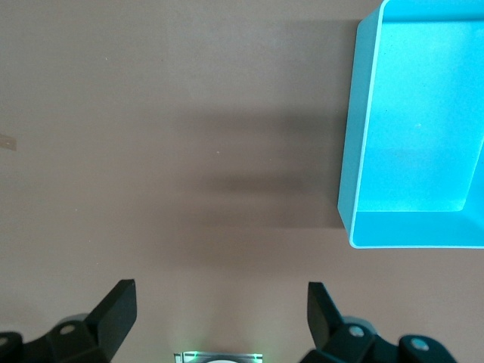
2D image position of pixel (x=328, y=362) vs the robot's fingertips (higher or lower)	lower
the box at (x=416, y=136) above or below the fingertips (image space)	above
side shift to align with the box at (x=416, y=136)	right: 29.1 centimeters
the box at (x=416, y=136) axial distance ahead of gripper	31.3 centimeters
